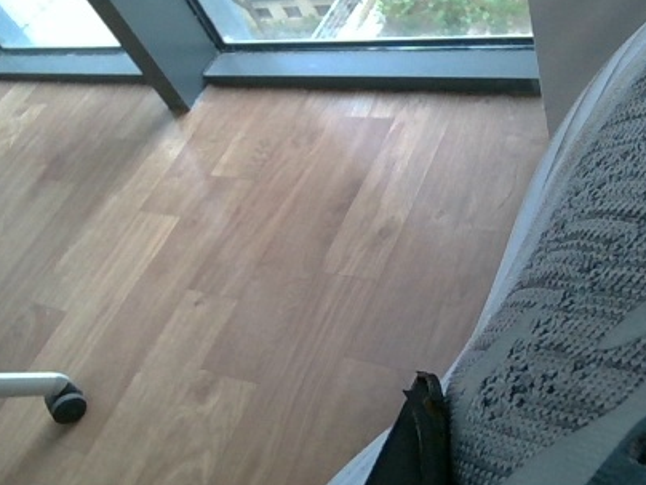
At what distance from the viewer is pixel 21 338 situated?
1.17 meters

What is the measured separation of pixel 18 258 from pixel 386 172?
2.541 ft

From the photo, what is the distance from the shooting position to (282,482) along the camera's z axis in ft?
2.57

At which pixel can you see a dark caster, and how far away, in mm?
[66,407], 972 mm

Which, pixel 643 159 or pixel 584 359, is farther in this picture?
pixel 643 159

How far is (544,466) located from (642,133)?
6.3 centimetres

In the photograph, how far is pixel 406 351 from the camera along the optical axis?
2.734ft

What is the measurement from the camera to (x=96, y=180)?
141.9 cm

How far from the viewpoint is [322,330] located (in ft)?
2.99

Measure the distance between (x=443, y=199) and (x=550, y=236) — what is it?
2.960ft

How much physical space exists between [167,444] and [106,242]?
49.4 cm

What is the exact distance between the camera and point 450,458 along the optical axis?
0.08 m

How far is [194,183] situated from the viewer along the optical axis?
4.183 ft

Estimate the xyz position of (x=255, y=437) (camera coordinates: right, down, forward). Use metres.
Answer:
(-0.088, 0.256, 0.843)

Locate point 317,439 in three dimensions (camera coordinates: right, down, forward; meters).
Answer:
(-0.006, 0.248, 0.803)

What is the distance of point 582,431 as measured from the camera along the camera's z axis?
0.07 meters

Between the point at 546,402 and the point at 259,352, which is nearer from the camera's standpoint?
the point at 546,402

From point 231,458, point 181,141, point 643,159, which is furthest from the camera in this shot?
point 181,141
